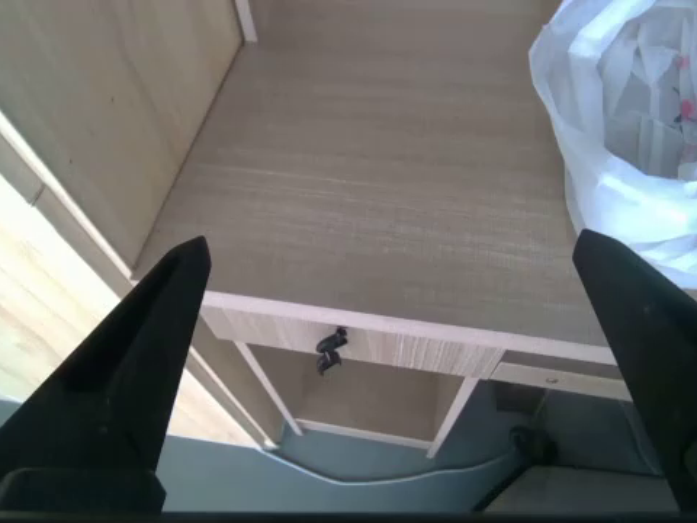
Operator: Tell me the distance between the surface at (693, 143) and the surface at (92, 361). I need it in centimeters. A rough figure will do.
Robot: Around 48 cm.
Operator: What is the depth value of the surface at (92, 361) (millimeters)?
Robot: Estimated at 86 mm.
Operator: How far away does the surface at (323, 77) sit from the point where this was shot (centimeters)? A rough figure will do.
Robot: 49 cm, roughly.
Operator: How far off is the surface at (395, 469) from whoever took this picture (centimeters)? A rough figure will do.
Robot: Approximately 88 cm.
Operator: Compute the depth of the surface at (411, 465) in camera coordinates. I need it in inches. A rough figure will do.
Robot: That's 35 in.
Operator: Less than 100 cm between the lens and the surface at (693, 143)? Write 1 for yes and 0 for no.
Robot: 1
